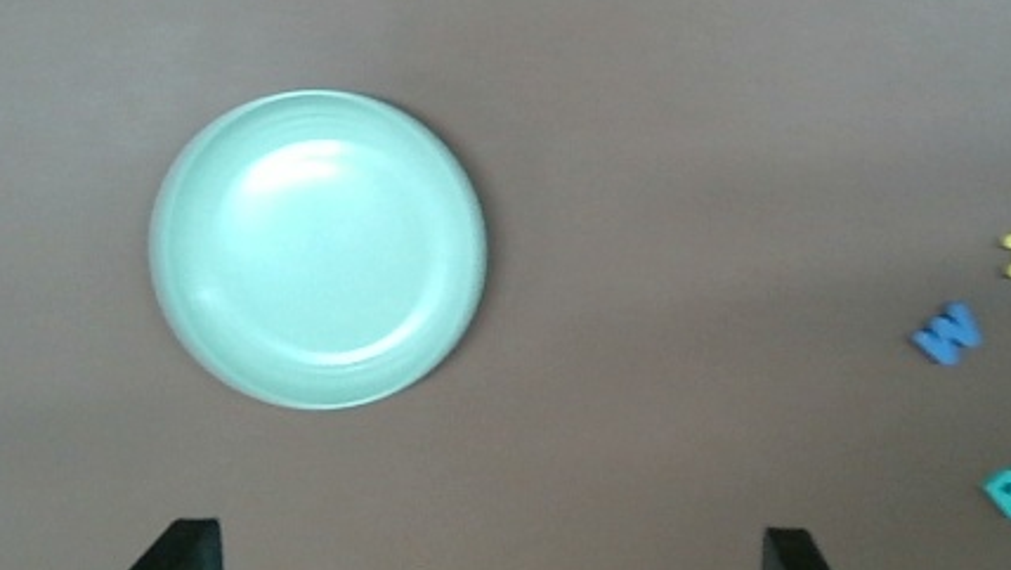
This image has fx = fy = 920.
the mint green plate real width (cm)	20.4
